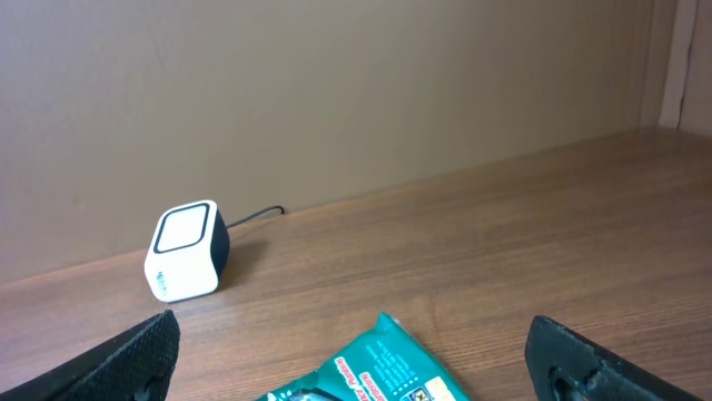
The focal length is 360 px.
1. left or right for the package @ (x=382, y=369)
right
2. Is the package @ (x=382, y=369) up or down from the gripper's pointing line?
down
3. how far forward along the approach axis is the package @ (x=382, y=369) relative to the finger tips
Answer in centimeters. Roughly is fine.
12 centimeters
